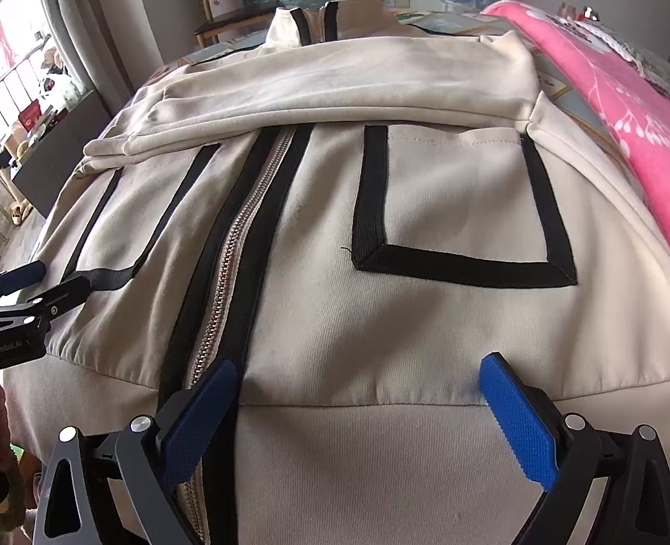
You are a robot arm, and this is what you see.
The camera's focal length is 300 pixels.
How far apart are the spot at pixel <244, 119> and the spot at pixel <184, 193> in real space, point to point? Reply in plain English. 2.6 in
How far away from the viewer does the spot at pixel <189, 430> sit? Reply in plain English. Maybe 2.9 in.
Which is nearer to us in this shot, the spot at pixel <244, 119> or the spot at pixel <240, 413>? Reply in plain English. The spot at pixel <240, 413> is nearer the lens.
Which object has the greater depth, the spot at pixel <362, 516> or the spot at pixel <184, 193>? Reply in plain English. The spot at pixel <184, 193> sits farther back.
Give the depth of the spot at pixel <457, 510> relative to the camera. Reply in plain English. Depth: 3.0 in.
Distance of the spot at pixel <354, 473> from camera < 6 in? yes
